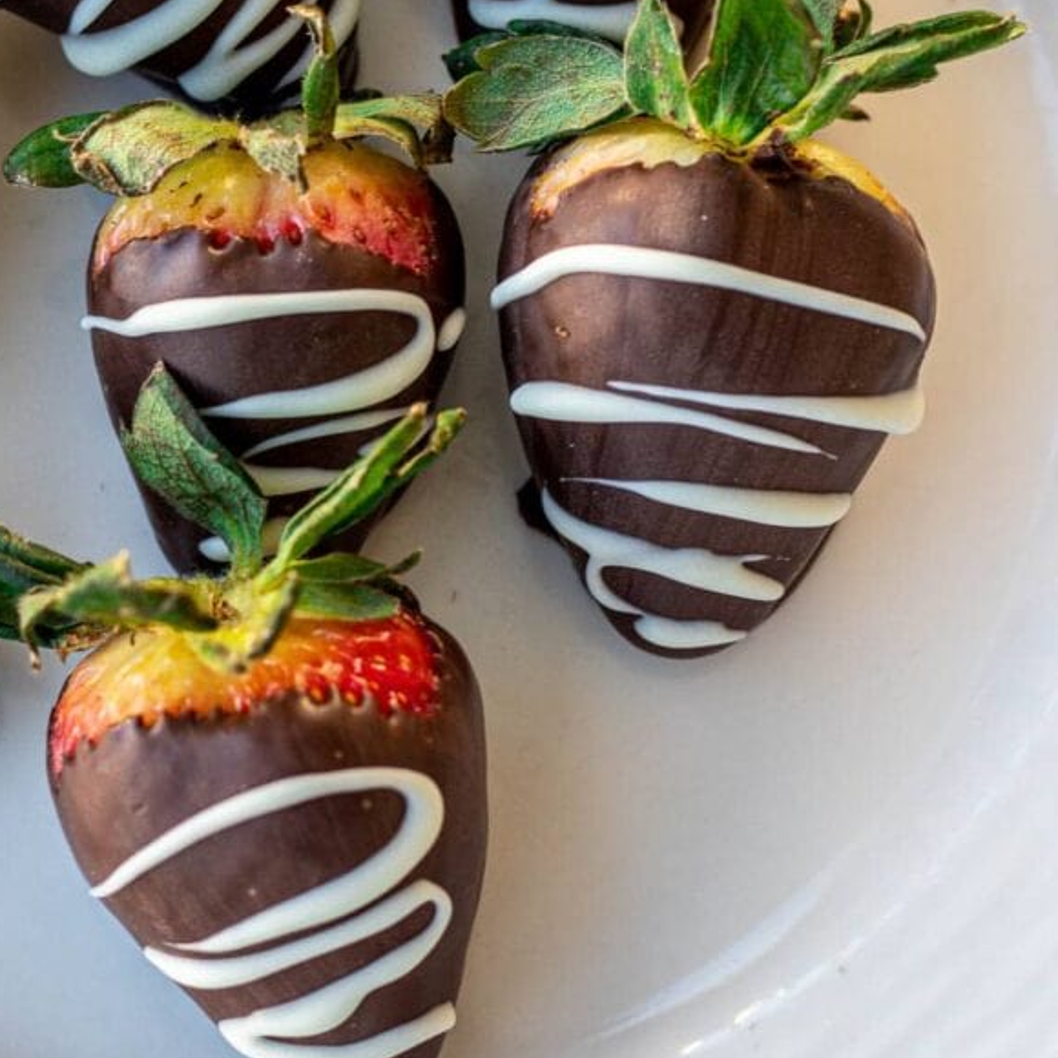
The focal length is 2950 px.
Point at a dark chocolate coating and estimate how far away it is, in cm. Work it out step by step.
Position in the image: (292, 849)
Edges: (81, 748), (469, 938)
Apparent size = √((469 − 81)² + (938 − 748)²) = 432 px
Actual size ≈ 3.5 cm
Distance = focal length × actual size ÷ apparent size = 2950 × 3.5 ÷ 432 = 23.9 cm
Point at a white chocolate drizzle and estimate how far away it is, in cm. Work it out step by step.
Position in the image: (701, 418)
Edges: (695, 650), (708, 258)
Apparent size = √((708 − 695)² + (650 − 258)²) = 392 px
Actual size ≈ 3.3 cm
Distance = focal length × actual size ÷ apparent size = 2950 × 3.3 ÷ 392 = 24.8 cm
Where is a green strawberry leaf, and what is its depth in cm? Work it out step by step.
Position in the image: (894, 64)
Edges: (776, 121), (1009, 13)
Apparent size = √((1009 − 776)² + (121 − 13)²) = 257 px
Actual size ≈ 2.1 cm
Distance = focal length × actual size ÷ apparent size = 2950 × 2.1 ÷ 257 = 24.1 cm
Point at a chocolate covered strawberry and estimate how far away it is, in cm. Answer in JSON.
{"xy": [710, 274], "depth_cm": 24.0}
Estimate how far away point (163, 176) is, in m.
0.25
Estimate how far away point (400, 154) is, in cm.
26.0
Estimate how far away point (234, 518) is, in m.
0.25
